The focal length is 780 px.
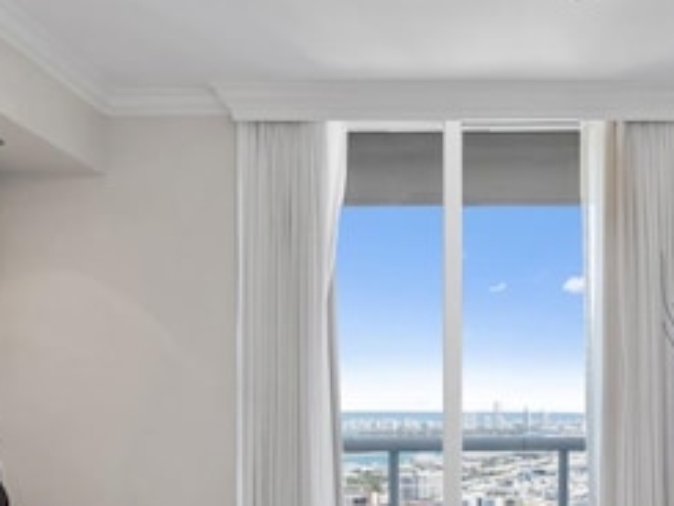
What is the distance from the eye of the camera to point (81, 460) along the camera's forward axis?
12.3 ft

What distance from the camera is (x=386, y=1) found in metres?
2.90

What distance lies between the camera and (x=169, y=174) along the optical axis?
390cm

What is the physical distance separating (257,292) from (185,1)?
4.09ft

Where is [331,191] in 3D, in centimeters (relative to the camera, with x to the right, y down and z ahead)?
(1, -26, 377)

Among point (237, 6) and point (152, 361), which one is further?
point (152, 361)

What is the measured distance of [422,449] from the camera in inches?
149

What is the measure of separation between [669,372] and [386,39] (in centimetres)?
184

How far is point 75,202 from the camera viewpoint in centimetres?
395

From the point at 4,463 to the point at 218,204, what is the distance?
1.53m

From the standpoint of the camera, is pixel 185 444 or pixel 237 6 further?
pixel 185 444

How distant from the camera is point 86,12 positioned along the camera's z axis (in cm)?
319

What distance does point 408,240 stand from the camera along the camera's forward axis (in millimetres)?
3810

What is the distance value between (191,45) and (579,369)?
2.13 meters

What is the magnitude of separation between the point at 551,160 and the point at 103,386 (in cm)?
234

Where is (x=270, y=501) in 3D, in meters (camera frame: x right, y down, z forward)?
(-0.29, 1.14, 3.52)

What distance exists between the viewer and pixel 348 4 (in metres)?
2.95

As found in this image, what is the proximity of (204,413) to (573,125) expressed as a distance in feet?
7.07

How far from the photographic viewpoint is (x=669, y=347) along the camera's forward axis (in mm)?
3273

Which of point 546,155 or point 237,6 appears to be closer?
point 237,6

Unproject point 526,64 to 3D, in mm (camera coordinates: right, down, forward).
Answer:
(813, -772, 3326)
